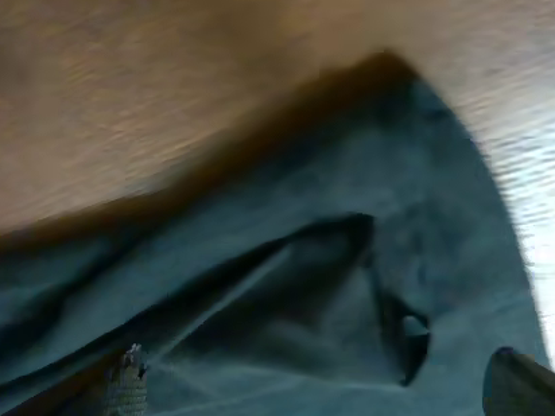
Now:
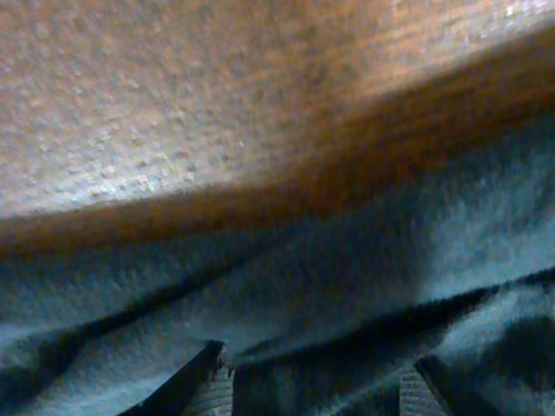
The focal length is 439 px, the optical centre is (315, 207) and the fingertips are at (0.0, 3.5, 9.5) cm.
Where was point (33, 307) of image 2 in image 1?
[32, 275]
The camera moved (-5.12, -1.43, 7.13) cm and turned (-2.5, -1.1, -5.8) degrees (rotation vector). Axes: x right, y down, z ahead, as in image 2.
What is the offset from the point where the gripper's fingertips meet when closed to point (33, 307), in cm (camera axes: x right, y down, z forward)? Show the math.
Match in image 1: (32, 275)
Lens distortion: small
Without the rotation = (32, 275) rotated by (2.5, 1.1, 5.8) degrees = (41, 227)
Disparity in y = 227 - 307 = -80 px
Pixels from centre = 227 - 207 = 20 px
Depth = (focal length · move down - pixels from centre · move ahead) / disparity = (439 · (-1.43) - 20 · 7.13) / (-80) = (-627.77 - 142.6) / (-80) = -770.37 / (-80) = 9.6 cm
Right of the camera = (x - centre x) · depth / focal length = (33 - 315) · 9.6 / 439 = -6.2 cm
Down from the camera = (y - centre y) · depth / focal length = (307 - 207) · 9.6 / 439 = 2.2 cm
Offset = (right, down, depth) - fingertips = (-6.2, 2.2, 9.6) - (0.0, 3.5, 9.5) = (-6.2, -1.3, 0.1) cm
Would the fingertips close on that exact spot? no
